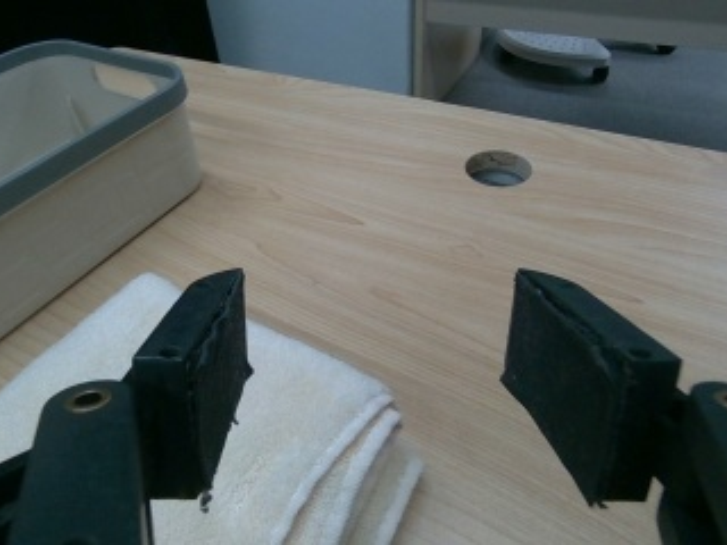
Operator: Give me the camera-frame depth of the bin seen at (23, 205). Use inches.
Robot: 10.3 inches
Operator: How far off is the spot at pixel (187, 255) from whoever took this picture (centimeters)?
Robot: 33.2 centimeters
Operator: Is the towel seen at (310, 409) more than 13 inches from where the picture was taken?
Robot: No
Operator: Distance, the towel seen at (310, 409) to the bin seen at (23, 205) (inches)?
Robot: 8.0 inches
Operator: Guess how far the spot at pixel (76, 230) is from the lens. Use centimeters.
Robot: 29.9 centimeters
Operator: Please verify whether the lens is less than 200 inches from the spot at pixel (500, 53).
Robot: Yes
